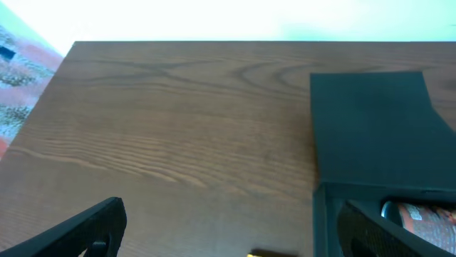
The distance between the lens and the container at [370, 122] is 38.8 cm.
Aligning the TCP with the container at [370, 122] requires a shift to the right.
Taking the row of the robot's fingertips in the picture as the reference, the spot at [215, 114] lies above it.
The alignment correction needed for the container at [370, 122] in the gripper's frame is 23.8 cm to the right and 8.9 cm down.
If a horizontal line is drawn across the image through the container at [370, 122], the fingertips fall below it.
